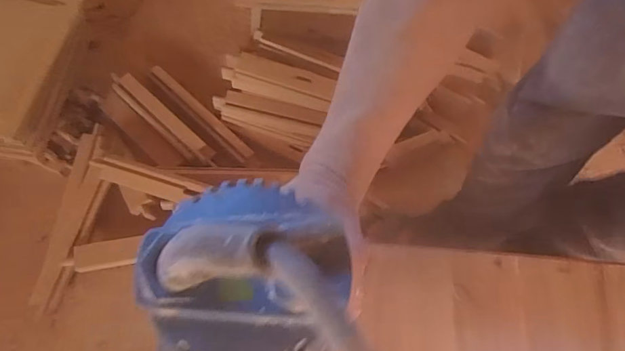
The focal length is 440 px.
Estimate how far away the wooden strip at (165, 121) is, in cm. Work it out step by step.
Edges: (113, 75), (208, 160)
Real size ≈ 29.4 cm
Apparent size = sqrt((208 - 113)^2 + (160 - 75)^2) = 127 px
Distance from the camera = focal length * real size / apparent size = 440 * 29.4 / 127 = 101.9 cm
